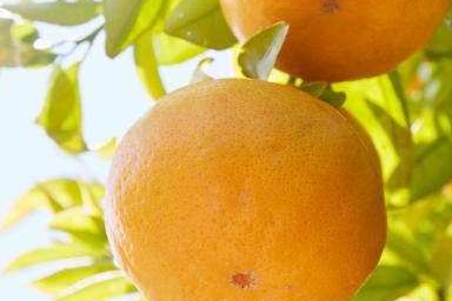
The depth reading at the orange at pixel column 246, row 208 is 40.6 cm.
